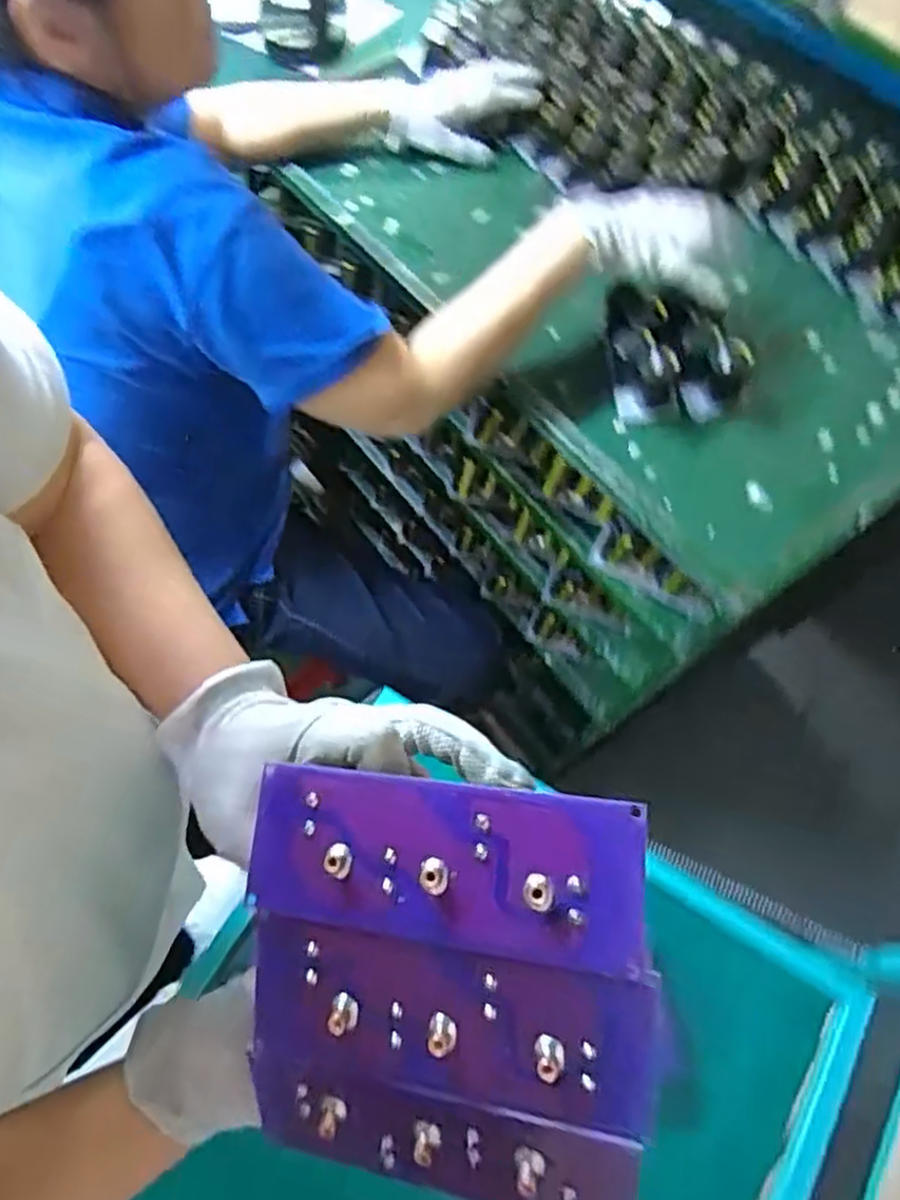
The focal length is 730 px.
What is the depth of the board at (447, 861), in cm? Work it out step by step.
Edge pixels: (253, 843), (644, 893)
Physical size: about 13.9 cm
Size in pixels = sqrt((644 - 253)^2 + (893 - 843)^2) = 394 px
Depth = focal length * physical size / size in pixels = 730 * 13.9 / 394 = 25.8 cm
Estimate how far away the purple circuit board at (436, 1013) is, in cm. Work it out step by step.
Edge pixels: (256, 1023), (666, 1033)
Physical size: about 14.0 cm
Size in pixels = sqrt((666 - 256)^2 + (1033 - 1023)^2) = 410 px
Depth = focal length * physical size / size in pixels = 730 * 14.0 / 410 = 24.9 cm
